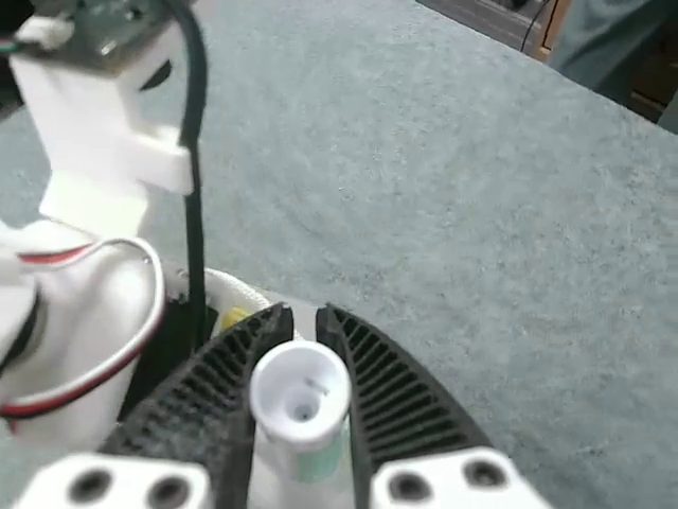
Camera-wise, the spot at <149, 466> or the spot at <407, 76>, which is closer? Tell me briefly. I'd say the spot at <149, 466>.
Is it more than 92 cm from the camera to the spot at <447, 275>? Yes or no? no
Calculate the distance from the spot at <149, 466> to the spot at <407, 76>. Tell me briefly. Somewhere around 47.4 cm.
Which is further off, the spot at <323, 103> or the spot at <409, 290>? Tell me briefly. The spot at <323, 103> is the farther one.
